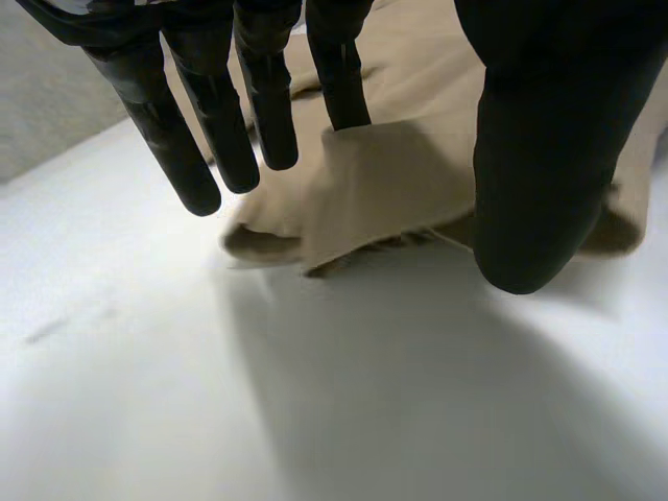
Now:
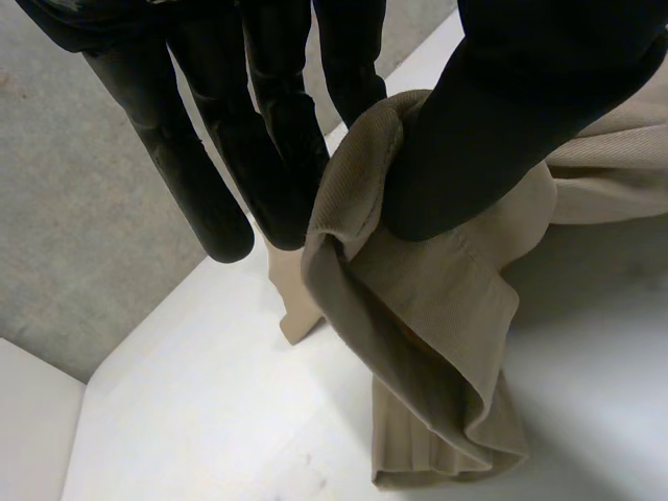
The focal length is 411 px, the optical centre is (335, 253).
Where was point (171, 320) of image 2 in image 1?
[78, 159]
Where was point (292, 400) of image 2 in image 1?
[133, 237]
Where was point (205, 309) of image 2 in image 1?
[111, 152]
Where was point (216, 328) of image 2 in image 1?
[110, 169]
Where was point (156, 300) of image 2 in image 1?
[74, 139]
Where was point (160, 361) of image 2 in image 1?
[45, 191]
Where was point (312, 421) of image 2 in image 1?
[138, 257]
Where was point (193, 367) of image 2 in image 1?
[69, 200]
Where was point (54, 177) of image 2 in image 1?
out of view
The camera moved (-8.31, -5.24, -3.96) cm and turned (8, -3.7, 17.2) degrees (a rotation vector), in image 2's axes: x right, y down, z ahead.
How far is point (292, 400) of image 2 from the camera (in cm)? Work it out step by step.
Same point in image 1: (133, 237)
Lens distortion: small
With the camera's turn undone = (133, 237) rotated by (-8, 3.7, -17.2) degrees = (175, 349)
Parallax in x = 175 - 292 = -117 px
Pixels from centre = 175 - 335 = -160 px
Depth = (focal length * move right - pixels from centre * move ahead) / parallax = (411 * (-8.31) - (-160) * (-3.96)) / (-117) = (-3415.41 - 633.6) / (-117) = -4049.01 / (-117) = 34.6 cm
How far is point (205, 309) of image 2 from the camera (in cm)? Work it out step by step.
Same point in image 1: (111, 152)
Lens distortion: small
With the camera's turn undone = (111, 152) rotated by (-8, 3.7, -17.2) degrees = (136, 276)
Parallax in x = 136 - 205 = -69 px
Pixels from centre = 136 - 335 = -199 px
Depth = (focal length * move right - pixels from centre * move ahead) / parallax = (411 * (-8.31) - (-199) * (-3.96)) / (-69) = (-3415.41 - 788.04) / (-69) = -4203.45 / (-69) = 60.9 cm
